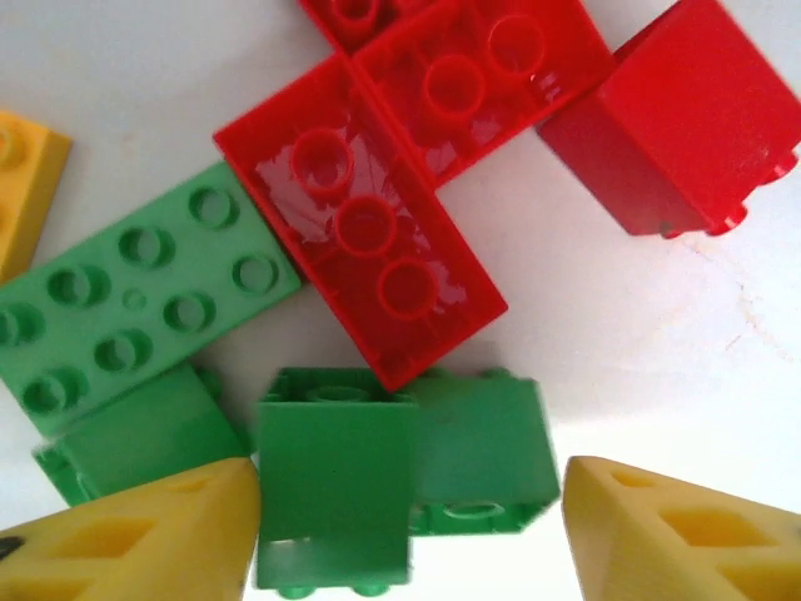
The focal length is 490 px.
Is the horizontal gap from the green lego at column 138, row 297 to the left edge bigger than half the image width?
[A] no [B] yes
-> A
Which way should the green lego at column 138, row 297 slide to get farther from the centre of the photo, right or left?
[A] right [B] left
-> B
